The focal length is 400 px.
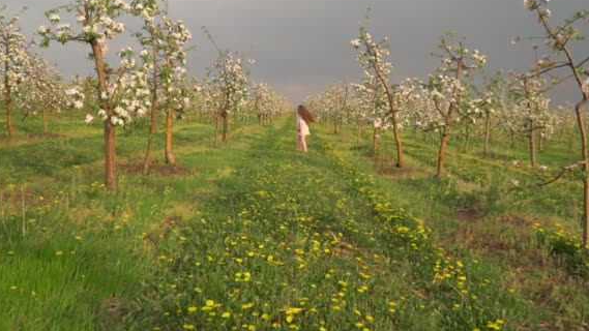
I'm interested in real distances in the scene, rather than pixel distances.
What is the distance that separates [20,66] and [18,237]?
2267 centimetres

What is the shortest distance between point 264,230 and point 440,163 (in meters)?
12.8

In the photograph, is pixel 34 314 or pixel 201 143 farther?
pixel 201 143

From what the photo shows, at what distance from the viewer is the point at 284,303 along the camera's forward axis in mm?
5825

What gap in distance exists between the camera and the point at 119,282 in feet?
19.1

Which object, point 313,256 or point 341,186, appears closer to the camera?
point 313,256

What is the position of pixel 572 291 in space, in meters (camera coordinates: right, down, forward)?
(4.96, 2.24, 7.20)

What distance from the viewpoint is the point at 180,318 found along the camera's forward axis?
539cm

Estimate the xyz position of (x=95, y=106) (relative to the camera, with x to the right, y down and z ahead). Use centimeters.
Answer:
(-569, -171, 1143)

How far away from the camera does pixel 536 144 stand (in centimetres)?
5509

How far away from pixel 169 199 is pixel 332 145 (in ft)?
83.9

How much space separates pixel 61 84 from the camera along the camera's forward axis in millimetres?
45143

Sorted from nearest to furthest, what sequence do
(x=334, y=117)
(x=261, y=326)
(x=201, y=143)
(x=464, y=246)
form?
(x=261, y=326), (x=464, y=246), (x=201, y=143), (x=334, y=117)

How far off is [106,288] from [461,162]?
27.3 metres

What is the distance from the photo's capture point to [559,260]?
28.7ft

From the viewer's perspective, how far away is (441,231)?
10818 millimetres

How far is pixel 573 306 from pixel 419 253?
110 inches

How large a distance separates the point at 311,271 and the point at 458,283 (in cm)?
255

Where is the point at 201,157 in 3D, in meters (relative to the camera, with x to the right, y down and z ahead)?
(-5.03, -0.42, 21.61)

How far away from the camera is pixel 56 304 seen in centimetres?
465

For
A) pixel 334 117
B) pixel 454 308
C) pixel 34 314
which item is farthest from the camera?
pixel 334 117

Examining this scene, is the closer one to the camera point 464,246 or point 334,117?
point 464,246

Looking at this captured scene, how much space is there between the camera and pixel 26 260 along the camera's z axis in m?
5.22
